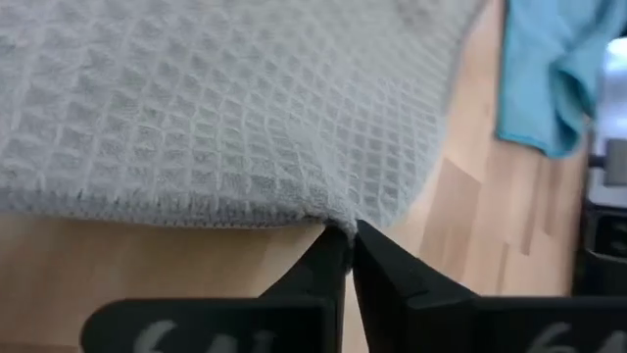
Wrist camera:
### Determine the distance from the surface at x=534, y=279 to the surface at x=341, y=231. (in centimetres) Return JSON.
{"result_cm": 23.9}

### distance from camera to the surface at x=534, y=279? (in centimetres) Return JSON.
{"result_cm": 25.2}

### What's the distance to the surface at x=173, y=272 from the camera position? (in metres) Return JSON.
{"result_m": 0.097}

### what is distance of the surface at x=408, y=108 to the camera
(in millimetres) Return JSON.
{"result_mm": 159}

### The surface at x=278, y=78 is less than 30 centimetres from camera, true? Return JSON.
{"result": true}

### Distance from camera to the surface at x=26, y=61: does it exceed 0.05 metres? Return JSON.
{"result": true}

